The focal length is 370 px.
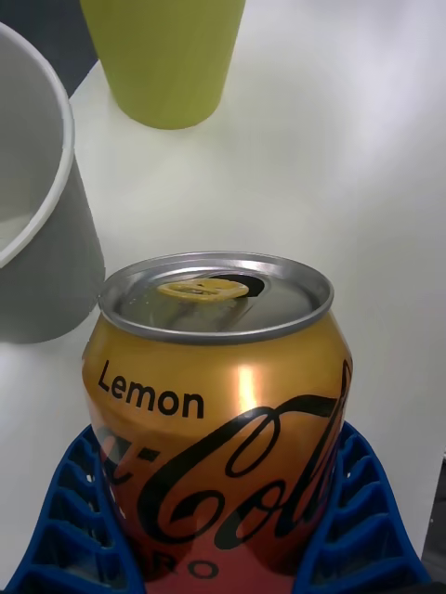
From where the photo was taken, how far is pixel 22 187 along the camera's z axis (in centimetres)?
38.0

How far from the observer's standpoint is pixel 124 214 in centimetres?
45.7

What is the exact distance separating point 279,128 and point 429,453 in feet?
1.513

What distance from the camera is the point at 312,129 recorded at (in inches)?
20.66

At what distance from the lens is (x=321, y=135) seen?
52.4cm

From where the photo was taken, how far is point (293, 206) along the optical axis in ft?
1.593

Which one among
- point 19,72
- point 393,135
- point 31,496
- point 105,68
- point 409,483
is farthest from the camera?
point 393,135

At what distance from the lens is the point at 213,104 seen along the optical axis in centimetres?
49.6

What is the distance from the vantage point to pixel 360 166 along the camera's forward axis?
20.29 inches

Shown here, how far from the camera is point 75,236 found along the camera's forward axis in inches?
10.36

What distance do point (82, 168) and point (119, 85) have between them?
110 millimetres

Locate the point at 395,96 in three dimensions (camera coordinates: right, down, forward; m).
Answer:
(0.269, -0.315, 0.560)

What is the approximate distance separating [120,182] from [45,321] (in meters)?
0.219

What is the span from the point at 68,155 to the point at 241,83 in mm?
421

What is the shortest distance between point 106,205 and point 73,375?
0.211 m

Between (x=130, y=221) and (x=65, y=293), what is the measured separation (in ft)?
0.563

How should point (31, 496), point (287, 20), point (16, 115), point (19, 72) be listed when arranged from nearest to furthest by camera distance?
point (19, 72) < point (16, 115) < point (31, 496) < point (287, 20)

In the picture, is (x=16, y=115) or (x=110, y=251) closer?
(x=16, y=115)

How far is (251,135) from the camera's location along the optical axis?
0.511 meters

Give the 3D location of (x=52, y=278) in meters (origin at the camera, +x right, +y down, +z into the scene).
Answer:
(-0.125, -0.015, 0.269)

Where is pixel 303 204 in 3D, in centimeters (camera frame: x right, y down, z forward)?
(10.9, -12.6, 48.7)

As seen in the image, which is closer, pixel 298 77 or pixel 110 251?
pixel 110 251

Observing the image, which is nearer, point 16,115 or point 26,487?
point 16,115
